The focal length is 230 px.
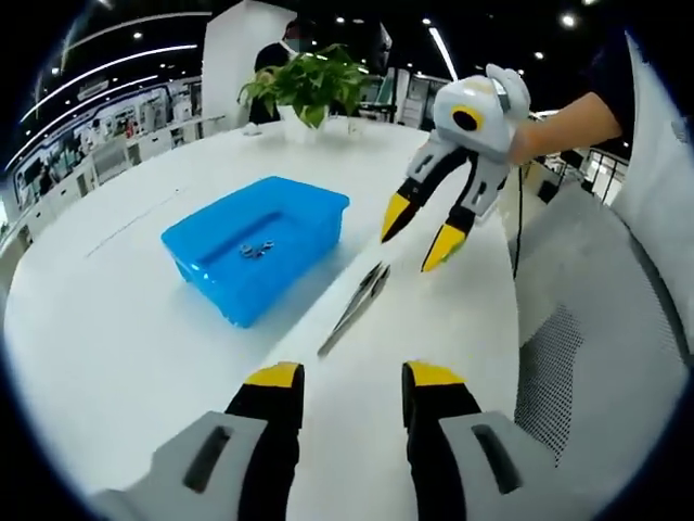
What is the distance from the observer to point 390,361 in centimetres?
16.1

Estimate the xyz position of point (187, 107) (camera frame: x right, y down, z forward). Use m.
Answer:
(-2.368, -2.230, 2.105)

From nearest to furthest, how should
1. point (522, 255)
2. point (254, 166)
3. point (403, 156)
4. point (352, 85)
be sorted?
1. point (522, 255)
2. point (254, 166)
3. point (352, 85)
4. point (403, 156)

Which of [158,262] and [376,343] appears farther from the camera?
[158,262]

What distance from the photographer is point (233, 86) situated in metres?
2.05

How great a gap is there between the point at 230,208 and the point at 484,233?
37.5cm

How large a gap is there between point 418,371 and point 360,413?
2.58 inches

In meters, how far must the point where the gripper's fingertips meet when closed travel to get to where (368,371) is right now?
0.04

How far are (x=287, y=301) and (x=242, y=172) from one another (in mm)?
374

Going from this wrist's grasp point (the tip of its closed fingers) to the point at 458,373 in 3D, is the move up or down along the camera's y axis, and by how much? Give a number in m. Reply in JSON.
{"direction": "down", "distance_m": 0.032}

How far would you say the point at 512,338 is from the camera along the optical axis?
0.18m

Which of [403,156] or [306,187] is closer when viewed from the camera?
[306,187]

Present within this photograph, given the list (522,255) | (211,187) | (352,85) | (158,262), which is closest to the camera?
(158,262)

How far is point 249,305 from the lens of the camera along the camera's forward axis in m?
0.16

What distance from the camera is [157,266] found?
0.653 ft

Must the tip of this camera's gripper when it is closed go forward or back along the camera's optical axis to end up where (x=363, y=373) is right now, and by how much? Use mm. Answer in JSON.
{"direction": "forward", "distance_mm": 36}

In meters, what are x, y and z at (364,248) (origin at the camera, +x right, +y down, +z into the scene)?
(0.017, -0.016, 0.266)

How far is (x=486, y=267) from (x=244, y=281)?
0.28 m

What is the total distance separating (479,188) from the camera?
17.8 centimetres

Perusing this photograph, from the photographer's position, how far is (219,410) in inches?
4.39

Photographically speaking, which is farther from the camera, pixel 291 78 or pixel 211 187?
pixel 291 78

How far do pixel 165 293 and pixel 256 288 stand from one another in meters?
0.12

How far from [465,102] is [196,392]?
0.966ft

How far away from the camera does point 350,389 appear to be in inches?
5.57

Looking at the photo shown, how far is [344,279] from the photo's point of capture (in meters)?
0.22

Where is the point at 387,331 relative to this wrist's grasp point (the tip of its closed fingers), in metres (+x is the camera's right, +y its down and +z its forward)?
(0.028, -0.001, 0.067)

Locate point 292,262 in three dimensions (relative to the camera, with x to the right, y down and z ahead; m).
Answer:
(-0.050, 0.000, 0.191)
